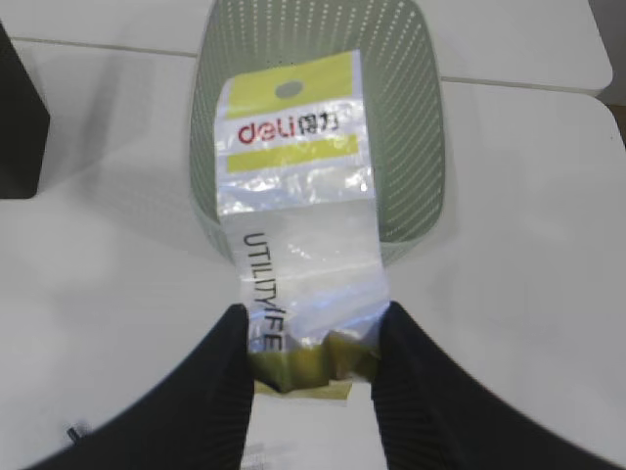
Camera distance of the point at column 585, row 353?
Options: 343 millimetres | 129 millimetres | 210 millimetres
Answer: 343 millimetres
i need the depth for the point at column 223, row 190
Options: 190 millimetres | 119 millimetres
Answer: 119 millimetres
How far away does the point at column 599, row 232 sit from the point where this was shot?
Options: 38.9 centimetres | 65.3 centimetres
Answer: 38.9 centimetres
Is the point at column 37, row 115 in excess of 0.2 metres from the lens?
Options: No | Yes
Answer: Yes
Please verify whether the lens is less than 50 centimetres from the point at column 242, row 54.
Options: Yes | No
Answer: Yes
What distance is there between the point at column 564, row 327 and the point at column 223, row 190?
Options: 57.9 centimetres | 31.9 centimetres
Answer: 31.9 centimetres
